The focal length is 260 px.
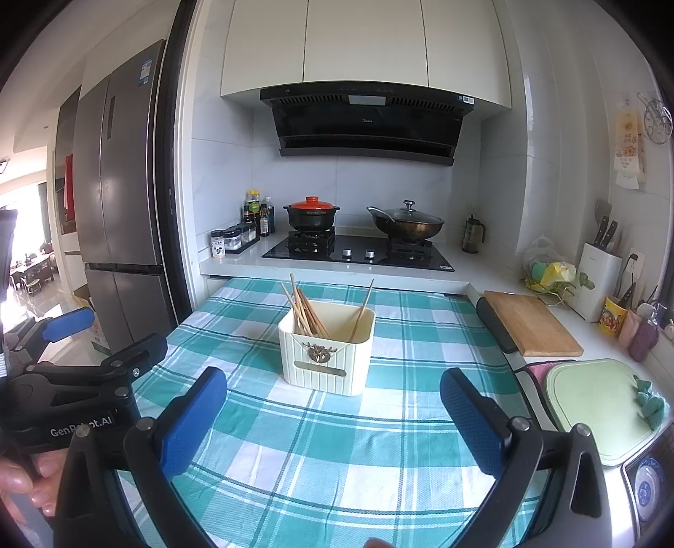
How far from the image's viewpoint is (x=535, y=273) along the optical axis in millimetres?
727

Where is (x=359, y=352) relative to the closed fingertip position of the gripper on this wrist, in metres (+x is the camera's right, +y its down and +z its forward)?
(0.042, 0.063, 0.282)

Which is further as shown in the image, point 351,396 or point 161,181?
point 161,181

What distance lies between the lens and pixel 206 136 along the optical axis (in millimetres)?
829

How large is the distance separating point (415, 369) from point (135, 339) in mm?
1459

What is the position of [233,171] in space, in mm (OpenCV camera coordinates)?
(-485, -587, 1113)

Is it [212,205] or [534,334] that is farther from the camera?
[212,205]

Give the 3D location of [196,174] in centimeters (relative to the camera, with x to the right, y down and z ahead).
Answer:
(-52.6, -45.2, 83.3)

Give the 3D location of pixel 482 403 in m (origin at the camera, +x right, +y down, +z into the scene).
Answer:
(0.060, 0.045, 0.084)

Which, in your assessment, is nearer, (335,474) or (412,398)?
(335,474)

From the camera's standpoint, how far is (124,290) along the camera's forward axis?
1.024 metres

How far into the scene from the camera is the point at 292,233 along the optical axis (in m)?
1.121

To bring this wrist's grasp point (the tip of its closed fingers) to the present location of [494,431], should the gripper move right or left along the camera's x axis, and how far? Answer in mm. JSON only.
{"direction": "right", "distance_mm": 55}

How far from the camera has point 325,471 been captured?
0.313m

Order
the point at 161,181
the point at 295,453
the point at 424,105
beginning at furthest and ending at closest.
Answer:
1. the point at 424,105
2. the point at 161,181
3. the point at 295,453

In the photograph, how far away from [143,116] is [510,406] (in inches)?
58.45

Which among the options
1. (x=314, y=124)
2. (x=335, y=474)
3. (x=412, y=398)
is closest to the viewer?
(x=335, y=474)

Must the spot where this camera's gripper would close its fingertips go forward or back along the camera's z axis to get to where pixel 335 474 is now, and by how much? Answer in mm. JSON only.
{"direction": "forward", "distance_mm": 180}

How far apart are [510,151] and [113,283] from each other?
201.8cm

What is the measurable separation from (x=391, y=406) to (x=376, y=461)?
0.401 ft

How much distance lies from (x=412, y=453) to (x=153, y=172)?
3.761 ft

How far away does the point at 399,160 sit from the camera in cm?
119.9

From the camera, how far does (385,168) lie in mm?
1229

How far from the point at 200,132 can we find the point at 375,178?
0.884 metres

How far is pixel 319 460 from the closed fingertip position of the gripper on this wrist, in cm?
29.7

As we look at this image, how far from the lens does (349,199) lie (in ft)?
4.334

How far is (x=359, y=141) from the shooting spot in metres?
1.096
